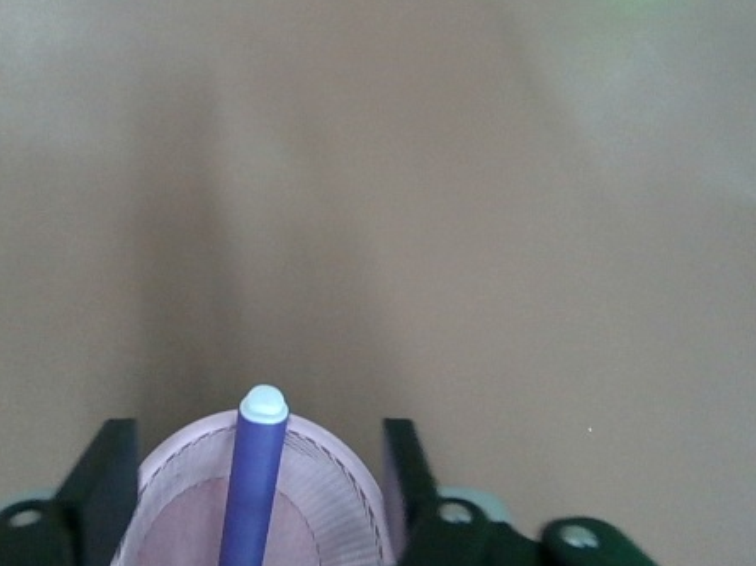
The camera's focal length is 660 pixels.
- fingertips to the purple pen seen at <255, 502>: 5.6 centimeters
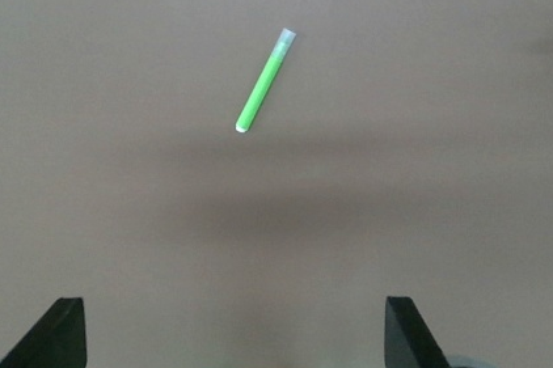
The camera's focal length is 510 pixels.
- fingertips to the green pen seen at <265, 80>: 44.0 centimeters
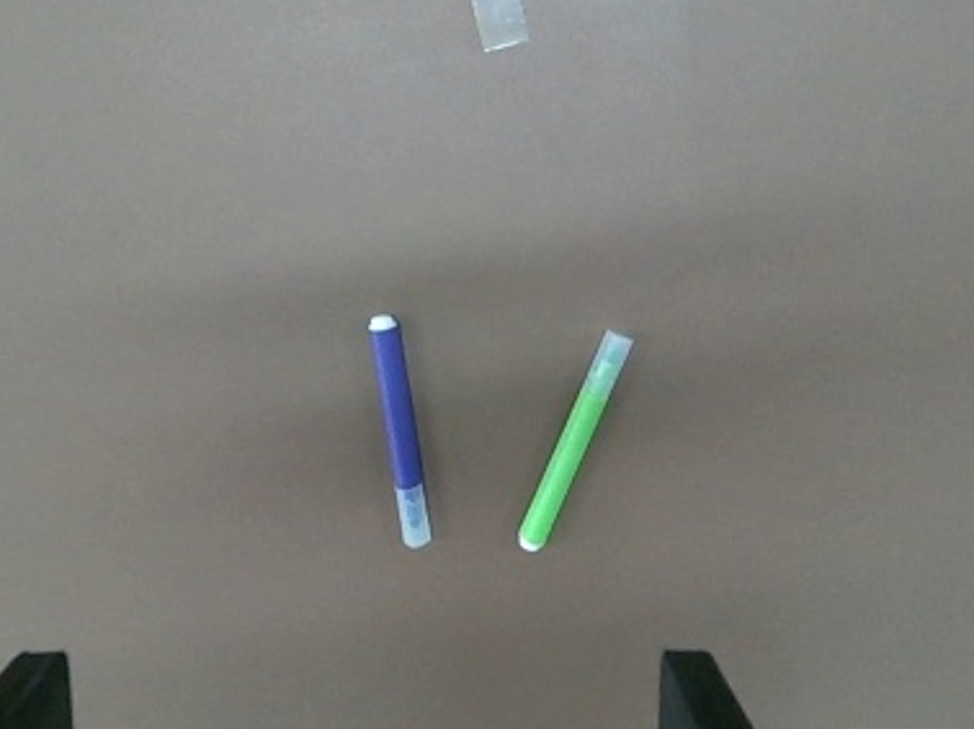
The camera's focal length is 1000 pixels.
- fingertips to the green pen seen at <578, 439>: 39.2 centimeters
